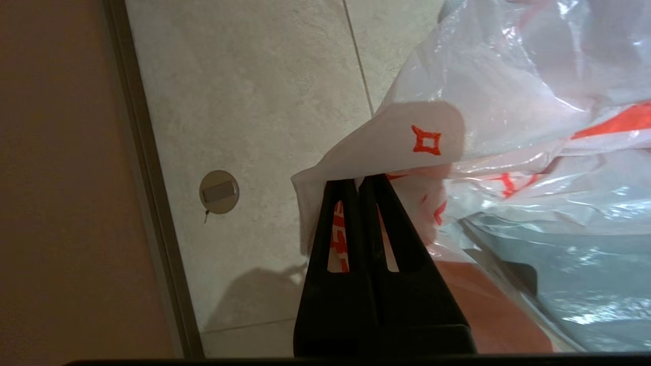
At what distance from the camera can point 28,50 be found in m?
0.356

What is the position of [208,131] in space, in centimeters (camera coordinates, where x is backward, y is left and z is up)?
(-47.6, 16.1, 7.5)

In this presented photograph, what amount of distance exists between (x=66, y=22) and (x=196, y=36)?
151 mm

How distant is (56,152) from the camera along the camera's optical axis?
13.81 inches

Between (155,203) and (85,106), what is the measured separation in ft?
0.471

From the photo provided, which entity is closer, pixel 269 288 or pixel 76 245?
pixel 76 245

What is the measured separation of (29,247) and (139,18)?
14.79 inches

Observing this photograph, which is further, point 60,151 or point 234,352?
point 234,352

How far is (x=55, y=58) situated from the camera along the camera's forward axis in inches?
15.02

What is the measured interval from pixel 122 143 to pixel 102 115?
0.040 m

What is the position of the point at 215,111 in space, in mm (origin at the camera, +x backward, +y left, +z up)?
(-475, 150, 103)

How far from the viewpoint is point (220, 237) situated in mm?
462

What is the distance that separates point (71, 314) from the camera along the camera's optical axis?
1.043 feet

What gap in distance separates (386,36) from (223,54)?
0.753 feet

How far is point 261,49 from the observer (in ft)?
1.524

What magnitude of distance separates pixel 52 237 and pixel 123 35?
321mm

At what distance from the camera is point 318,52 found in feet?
1.465

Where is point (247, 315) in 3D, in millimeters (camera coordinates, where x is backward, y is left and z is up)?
(-447, 100, -179)

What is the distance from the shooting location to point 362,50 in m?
0.433

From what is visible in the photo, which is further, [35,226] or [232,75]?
[232,75]

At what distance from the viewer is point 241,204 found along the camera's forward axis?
458mm
